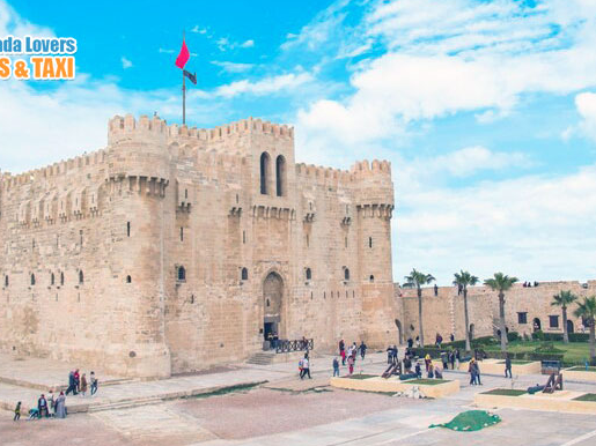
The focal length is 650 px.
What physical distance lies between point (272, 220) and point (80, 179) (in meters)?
12.2

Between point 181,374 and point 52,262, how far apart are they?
12.6 m

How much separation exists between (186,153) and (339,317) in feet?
54.1

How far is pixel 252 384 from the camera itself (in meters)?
31.7

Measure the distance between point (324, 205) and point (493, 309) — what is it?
897 inches

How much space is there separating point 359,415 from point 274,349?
53.6 feet

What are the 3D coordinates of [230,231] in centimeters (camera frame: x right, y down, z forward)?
(-410, 53, 3934)

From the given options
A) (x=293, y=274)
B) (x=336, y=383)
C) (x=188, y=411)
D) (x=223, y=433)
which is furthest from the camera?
(x=293, y=274)

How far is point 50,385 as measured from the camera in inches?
1158

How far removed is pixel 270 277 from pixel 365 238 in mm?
9191

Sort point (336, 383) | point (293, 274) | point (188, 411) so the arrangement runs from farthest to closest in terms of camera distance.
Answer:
point (293, 274), point (336, 383), point (188, 411)

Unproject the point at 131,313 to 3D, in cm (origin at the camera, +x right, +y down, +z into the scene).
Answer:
(-854, 465, 3300)

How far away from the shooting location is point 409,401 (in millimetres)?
27115

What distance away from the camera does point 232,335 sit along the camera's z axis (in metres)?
38.7

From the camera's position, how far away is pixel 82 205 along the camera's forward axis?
126 feet

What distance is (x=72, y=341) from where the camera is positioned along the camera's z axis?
125ft

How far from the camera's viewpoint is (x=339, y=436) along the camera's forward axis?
21138 millimetres

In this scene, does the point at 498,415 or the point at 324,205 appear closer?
the point at 498,415

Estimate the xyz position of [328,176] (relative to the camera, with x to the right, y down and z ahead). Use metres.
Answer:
(2.15, -3.36, 46.27)

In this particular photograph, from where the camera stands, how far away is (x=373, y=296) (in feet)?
155

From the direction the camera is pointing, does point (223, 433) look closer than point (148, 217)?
Yes

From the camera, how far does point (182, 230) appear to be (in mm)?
36568
